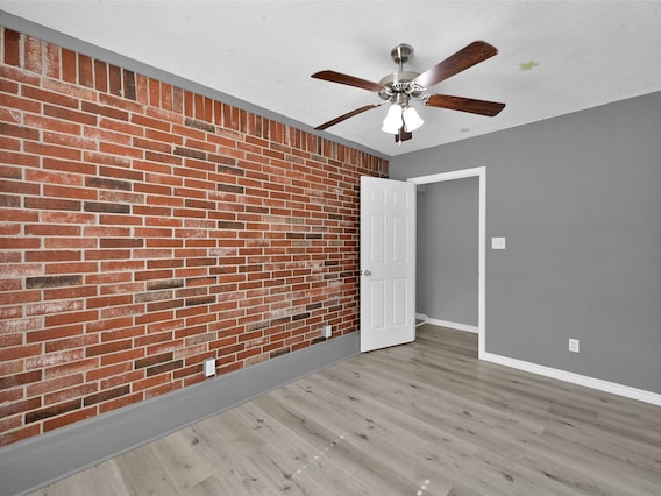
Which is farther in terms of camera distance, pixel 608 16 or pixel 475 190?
pixel 475 190

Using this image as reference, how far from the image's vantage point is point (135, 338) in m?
1.93

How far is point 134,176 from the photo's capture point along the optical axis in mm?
1935

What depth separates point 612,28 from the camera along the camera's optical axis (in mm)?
1691

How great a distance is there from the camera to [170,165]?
82.6 inches

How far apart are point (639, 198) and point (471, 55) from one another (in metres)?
2.24

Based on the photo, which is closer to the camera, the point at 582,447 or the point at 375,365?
the point at 582,447

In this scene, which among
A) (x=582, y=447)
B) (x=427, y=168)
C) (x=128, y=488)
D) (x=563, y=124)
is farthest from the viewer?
(x=427, y=168)

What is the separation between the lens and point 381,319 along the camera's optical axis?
11.7ft

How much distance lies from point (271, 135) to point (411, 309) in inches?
102

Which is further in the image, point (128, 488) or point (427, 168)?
point (427, 168)

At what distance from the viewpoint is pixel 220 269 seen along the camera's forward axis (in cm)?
237

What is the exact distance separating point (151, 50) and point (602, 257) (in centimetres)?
377

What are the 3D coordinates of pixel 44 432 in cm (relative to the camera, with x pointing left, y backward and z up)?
(154, -161, -99)

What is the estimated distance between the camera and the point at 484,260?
10.9ft

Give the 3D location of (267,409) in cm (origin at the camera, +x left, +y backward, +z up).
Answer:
(49, -235, -125)

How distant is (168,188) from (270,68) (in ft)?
3.52

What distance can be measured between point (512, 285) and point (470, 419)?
4.98 ft

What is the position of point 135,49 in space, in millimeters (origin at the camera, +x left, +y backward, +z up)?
(1182, -1832, 1203)

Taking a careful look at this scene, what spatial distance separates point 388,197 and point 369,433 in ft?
8.10

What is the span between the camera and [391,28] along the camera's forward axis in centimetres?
166

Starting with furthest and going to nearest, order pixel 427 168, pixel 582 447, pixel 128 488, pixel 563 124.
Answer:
1. pixel 427 168
2. pixel 563 124
3. pixel 582 447
4. pixel 128 488

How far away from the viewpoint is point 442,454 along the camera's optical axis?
184cm
